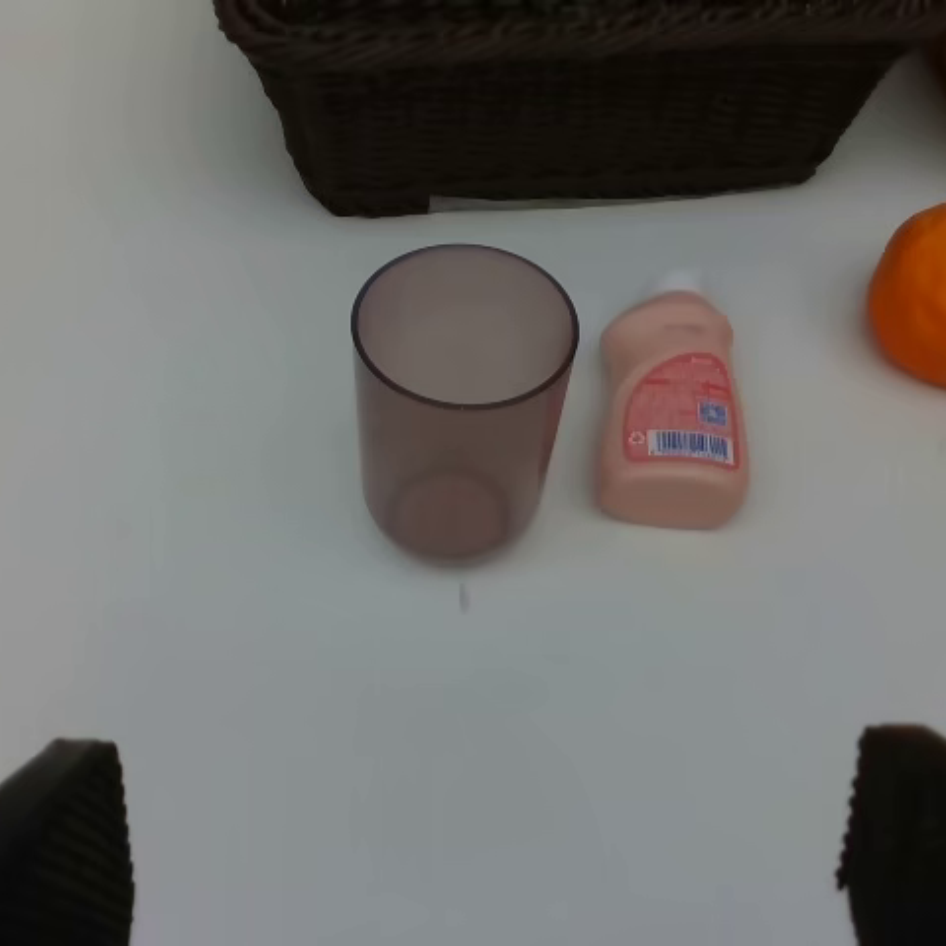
If the mauve cup tows the pink bottle at (673, 464) behind it, which way is the pair heading in the image, left or right?
left
With 12 o'clock as straight ahead, which is closer to the direction of the pink bottle at (673, 464) for a viewer at the camera looking where it looks: 3 o'clock or 9 o'clock?
3 o'clock
